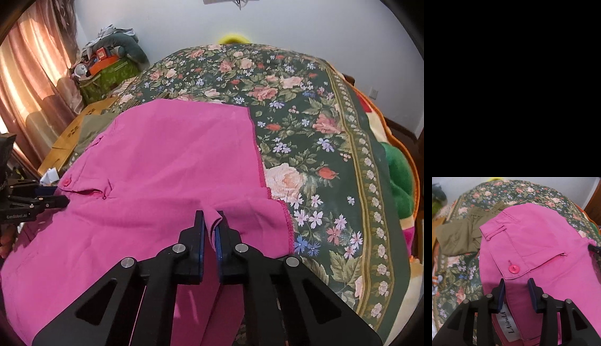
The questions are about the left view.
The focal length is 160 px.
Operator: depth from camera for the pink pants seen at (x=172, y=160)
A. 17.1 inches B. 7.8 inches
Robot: B
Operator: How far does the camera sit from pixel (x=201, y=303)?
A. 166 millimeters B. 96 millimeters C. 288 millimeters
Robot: B
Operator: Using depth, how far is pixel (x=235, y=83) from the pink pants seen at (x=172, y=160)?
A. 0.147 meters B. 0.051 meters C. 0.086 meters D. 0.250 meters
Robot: D
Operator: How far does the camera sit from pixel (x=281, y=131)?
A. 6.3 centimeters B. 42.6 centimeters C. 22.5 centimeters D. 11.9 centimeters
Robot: C
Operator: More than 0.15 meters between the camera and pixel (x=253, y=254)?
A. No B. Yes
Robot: A
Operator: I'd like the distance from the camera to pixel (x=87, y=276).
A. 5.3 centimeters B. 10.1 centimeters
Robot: B
